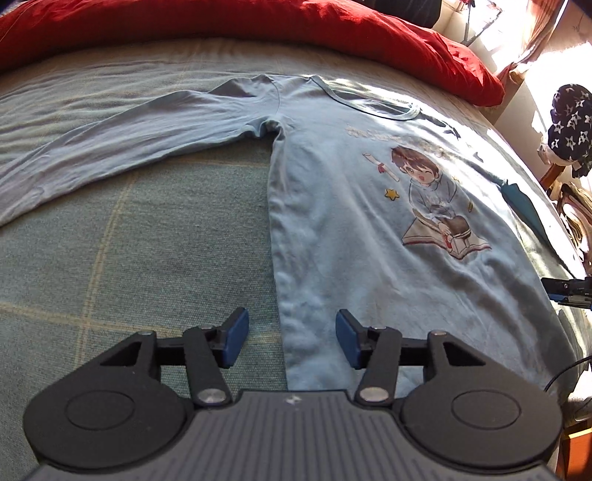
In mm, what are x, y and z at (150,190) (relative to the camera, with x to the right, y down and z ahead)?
(-113, -47, 193)

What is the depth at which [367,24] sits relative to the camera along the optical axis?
0.488 meters

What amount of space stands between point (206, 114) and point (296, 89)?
0.508 ft

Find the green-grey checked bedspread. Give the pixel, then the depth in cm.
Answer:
(129, 241), 16.5 cm

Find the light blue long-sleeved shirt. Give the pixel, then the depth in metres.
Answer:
[370, 229], 0.221 metres

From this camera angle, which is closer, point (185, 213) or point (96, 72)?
point (185, 213)

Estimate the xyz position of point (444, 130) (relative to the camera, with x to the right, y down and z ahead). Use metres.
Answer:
(0.271, -0.214, 0.408)

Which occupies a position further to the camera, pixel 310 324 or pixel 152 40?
pixel 152 40

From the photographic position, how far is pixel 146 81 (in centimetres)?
30.2

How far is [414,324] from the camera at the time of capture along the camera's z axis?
18.1cm

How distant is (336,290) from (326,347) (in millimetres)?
41

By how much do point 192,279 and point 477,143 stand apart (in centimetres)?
60.9

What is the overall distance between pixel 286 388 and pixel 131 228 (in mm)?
146

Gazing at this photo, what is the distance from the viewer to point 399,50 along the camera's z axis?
543 mm

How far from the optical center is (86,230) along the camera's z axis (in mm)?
160

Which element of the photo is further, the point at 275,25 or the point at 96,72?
the point at 275,25

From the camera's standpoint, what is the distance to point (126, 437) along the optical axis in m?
0.041

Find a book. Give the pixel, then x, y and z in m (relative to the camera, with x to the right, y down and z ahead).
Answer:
(419, 232), at (0.115, -0.016, 0.233)

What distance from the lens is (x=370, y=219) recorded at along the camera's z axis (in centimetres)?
23.0

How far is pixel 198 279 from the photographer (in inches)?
6.50
